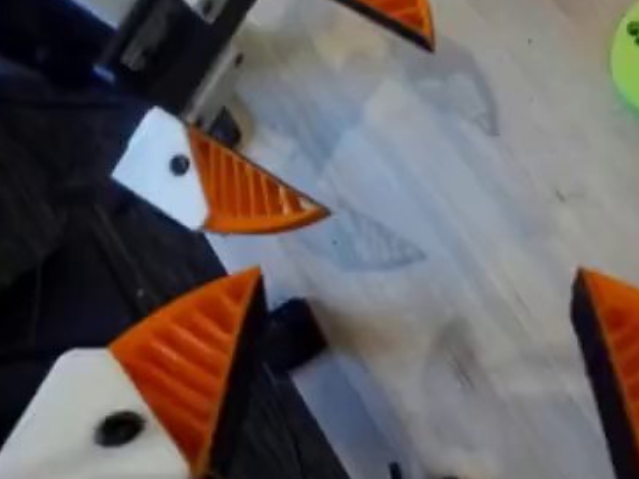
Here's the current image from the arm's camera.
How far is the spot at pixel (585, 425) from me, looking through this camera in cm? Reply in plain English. It's about 40.6 cm away.
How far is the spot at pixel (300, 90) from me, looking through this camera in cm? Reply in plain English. It's about 50.1 cm away.
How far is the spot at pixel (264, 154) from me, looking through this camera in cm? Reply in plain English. It's about 50.8 cm away.
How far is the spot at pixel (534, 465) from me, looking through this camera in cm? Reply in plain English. It's about 41.7 cm away.
